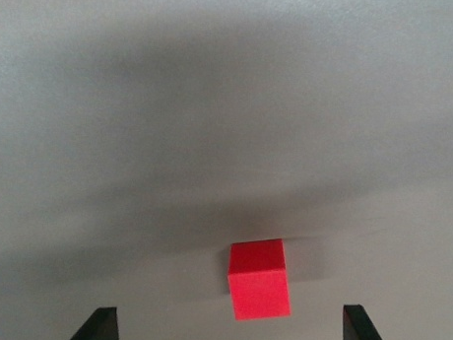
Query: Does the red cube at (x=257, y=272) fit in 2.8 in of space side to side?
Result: yes
